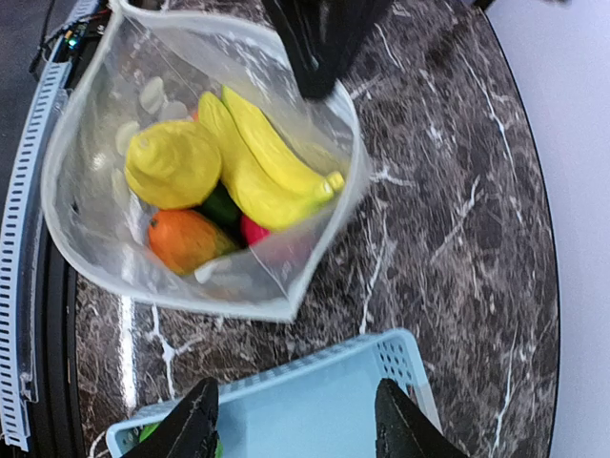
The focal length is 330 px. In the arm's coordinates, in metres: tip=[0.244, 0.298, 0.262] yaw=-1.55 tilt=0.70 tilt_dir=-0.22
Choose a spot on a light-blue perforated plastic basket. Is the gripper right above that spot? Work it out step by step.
Light-blue perforated plastic basket: at (308, 407)
Spot straight below the gripper: (251, 331)
Gap right in the image ≈ 0.061 m
Gap up in the image ≈ -0.087 m
Image right, in the arm's axes = (cos(yaw), sin(yaw)) = (cos(-1.55), sin(-1.55)) = (0.021, -1.000)
Image up, in the arm's axes = (-sin(yaw), cos(yaw)) = (1.000, 0.021)
Move = gap right * image right + gap up * image up = 0.061 * (0.021, -1.000) + (-0.087) * (1.000, 0.021) = (-0.086, -0.063) m
Target = tip + move = (0.244, 0.298) + (-0.086, -0.063) = (0.158, 0.235) m
Distance to move = sqrt((-0.086)^2 + (-0.063)^2) = 0.107 m
Lined up (within 0.02 m)? 0.107 >= 0.02, so no
